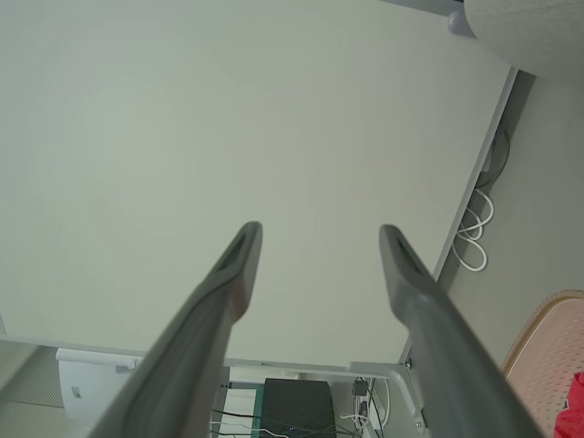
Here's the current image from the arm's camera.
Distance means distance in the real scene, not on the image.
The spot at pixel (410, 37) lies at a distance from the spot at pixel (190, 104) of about 453 millimetres.
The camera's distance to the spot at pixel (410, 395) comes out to 828 millimetres.
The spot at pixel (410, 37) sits 546 millimetres from the camera.
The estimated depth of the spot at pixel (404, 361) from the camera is 919 millimetres.
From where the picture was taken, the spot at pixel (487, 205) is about 699 millimetres away.
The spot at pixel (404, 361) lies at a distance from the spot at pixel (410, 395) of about 110 millimetres.
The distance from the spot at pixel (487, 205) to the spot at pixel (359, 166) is 353 millimetres.
